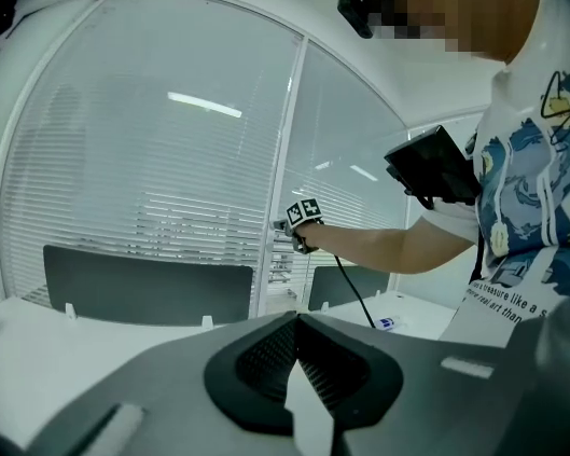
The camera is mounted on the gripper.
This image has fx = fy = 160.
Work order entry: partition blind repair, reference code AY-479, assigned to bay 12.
What is the direct line distance between pixel column 223, row 163 and the point at column 386, row 323? Use a full sentence. The real-world distance between pixel column 223, row 163 and the point at column 386, row 323 is approximately 95.4 centimetres.
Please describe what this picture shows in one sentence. A wide-angle view of an office-like room shows a person in a patterned T-shirt extending an arm, with a device on the hand, toward a glass partition with blinds, beside white desks.
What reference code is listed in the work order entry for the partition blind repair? The reference code is AY-479.
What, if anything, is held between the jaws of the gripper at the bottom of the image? Nothing
What distance separates the point at column 386, row 323 from the camera? Use a full sentence. From the look of it, the point at column 386, row 323 is 58.2 centimetres from the camera.
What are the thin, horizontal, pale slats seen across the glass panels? Window blinds
From where this photo was taken, how far away is pixel column 223, row 163? Use a full sentence. From where the picture was taken, pixel column 223, row 163 is about 57.0 centimetres away.
quick check: pixel column 345, row 282 or pixel column 281, row 248 closer to cam? Use a full sentence. From the camera's viewpoint, the closer of pixel column 345, row 282 and pixel column 281, row 248 is pixel column 281, row 248.
